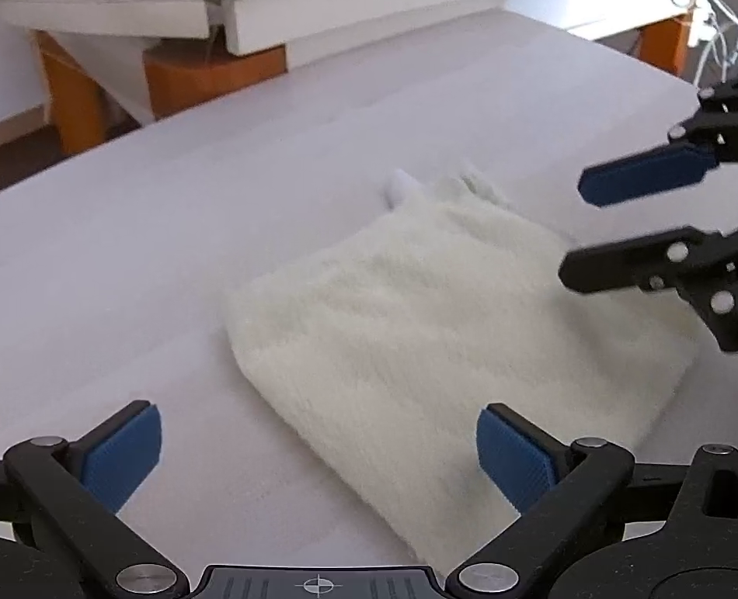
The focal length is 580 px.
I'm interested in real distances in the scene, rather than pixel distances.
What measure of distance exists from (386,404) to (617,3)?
0.699 m

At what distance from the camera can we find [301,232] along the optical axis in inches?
10.57

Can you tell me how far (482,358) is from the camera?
0.663ft

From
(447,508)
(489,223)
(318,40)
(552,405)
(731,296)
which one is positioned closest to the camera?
(731,296)

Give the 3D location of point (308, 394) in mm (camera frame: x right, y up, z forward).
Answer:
(-20, -32, 194)

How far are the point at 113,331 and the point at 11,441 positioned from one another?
6.3cm

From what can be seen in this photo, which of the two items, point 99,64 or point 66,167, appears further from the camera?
point 99,64

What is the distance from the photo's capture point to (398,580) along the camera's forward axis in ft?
0.194

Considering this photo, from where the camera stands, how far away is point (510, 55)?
0.423 metres

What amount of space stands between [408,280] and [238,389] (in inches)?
3.02

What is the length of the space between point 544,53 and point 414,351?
0.341 meters

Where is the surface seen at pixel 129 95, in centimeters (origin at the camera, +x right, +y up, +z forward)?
(-20.9, 18.0, 45.8)

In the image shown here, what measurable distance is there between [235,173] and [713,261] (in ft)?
0.788

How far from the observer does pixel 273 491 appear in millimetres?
177

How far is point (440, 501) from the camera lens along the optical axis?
171mm

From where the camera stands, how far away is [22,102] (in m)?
1.544

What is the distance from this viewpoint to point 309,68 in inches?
15.85

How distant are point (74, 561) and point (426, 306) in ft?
0.542

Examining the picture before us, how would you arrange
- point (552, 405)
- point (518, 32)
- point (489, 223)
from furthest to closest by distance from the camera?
point (518, 32)
point (489, 223)
point (552, 405)

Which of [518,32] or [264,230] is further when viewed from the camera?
[518,32]

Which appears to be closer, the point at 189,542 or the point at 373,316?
the point at 189,542

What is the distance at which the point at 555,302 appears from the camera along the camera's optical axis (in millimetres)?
222

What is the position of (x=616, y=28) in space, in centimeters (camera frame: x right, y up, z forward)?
(35.1, 36.7, 69.0)
